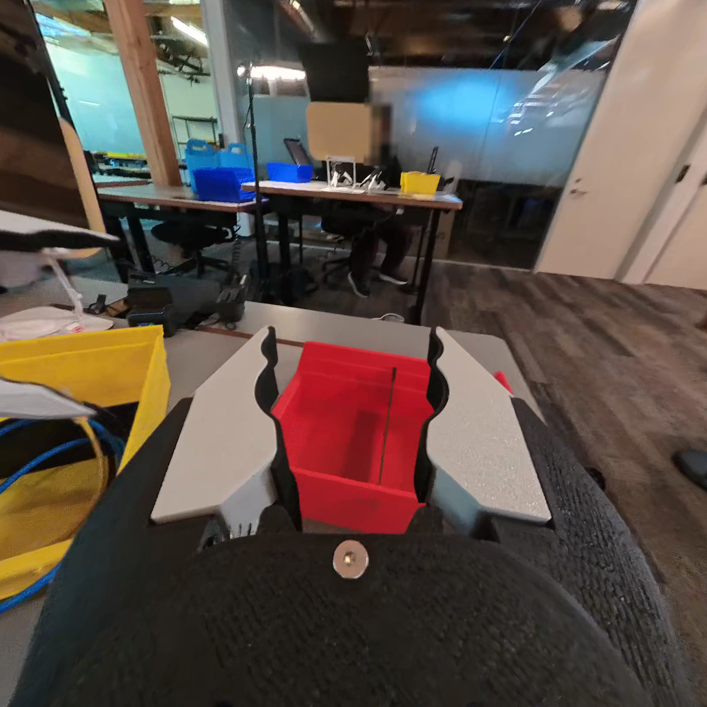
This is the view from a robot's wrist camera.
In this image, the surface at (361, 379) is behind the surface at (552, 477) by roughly 0.4 m.
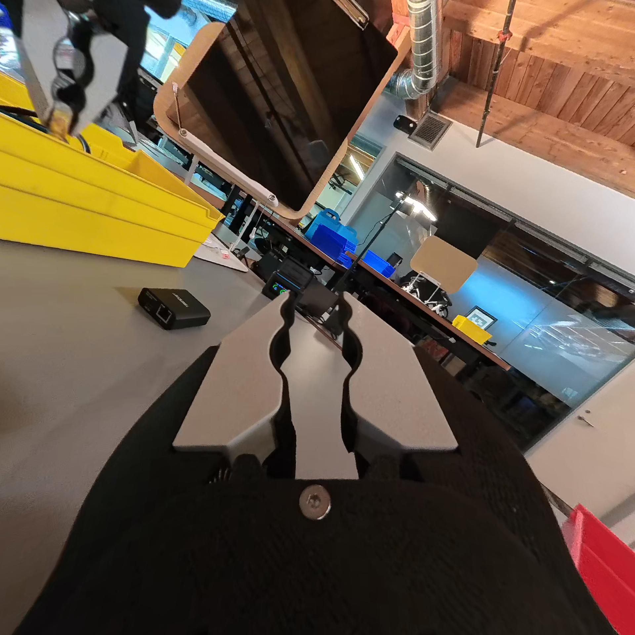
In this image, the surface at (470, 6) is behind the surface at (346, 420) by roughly 2.3 m.
